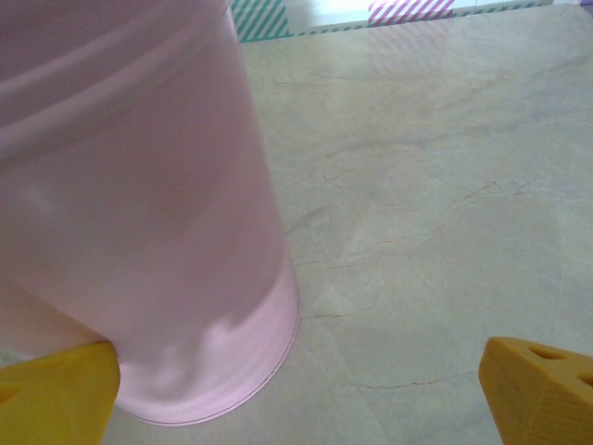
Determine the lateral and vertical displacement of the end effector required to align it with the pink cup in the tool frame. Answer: Shift 3cm left and 3cm up.
